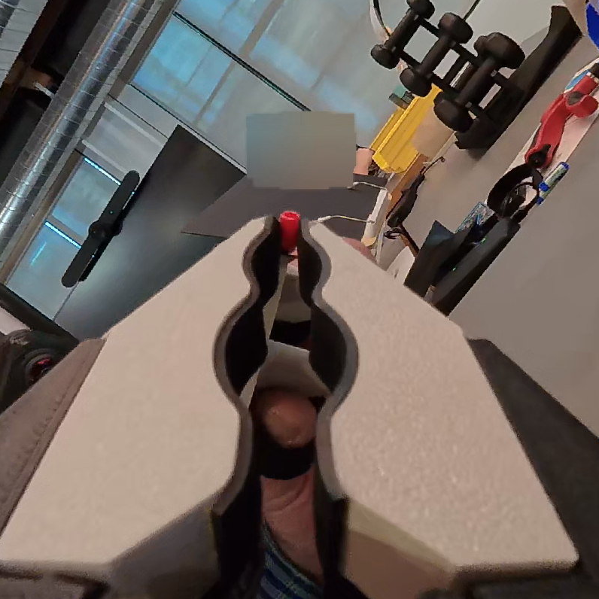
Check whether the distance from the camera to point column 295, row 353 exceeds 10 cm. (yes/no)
Yes

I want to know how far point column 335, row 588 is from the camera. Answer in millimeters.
~271 mm

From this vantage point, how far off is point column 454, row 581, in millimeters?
~64 mm

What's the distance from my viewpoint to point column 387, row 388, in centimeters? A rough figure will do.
~9 cm

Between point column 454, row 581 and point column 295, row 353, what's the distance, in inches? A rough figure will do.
~5 in

